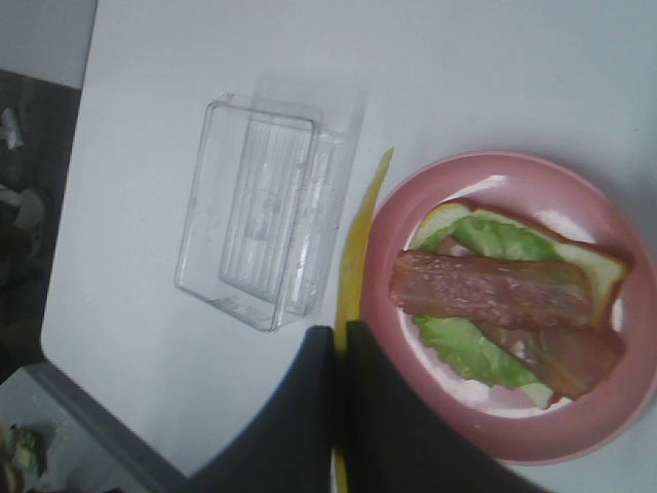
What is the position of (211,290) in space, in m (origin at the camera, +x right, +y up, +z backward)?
(-0.121, -0.065, -0.535)

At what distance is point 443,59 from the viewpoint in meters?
0.400

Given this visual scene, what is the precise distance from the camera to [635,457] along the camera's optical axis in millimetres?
319

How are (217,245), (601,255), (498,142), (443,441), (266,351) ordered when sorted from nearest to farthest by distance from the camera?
(443,441)
(601,255)
(498,142)
(266,351)
(217,245)

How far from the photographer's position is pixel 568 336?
0.315 meters

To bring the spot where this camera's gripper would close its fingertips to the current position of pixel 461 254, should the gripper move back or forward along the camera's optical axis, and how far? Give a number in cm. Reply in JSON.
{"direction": "forward", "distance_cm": 23.3}

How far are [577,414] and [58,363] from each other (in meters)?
0.641

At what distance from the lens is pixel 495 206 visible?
365 mm

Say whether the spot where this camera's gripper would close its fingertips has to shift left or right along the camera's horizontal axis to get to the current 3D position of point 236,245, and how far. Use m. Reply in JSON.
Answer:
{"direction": "left", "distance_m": 0.092}

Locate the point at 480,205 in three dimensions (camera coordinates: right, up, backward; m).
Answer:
(0.109, 0.015, -0.365)

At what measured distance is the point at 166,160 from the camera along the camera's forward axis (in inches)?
22.96

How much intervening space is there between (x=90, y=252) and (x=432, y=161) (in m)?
0.473

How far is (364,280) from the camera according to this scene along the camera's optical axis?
1.332 ft

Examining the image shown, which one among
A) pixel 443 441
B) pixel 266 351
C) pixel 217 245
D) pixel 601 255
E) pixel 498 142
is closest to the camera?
pixel 443 441

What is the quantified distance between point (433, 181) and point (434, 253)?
0.184 ft

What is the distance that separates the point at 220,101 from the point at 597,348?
405mm

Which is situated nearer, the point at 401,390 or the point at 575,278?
the point at 401,390

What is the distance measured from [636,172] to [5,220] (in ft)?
7.438

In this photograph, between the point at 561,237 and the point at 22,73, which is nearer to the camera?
the point at 561,237

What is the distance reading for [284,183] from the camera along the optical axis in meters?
0.485

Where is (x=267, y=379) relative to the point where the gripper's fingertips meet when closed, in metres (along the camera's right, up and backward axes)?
(-0.058, -0.114, -0.370)

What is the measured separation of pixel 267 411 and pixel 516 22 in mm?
367

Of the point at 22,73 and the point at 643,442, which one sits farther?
the point at 22,73

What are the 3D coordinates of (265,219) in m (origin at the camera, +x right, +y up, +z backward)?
(-0.061, 0.008, -0.497)

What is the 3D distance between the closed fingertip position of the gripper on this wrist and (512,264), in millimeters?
245

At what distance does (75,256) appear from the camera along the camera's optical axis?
68.1 centimetres

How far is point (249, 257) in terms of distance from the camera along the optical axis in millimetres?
507
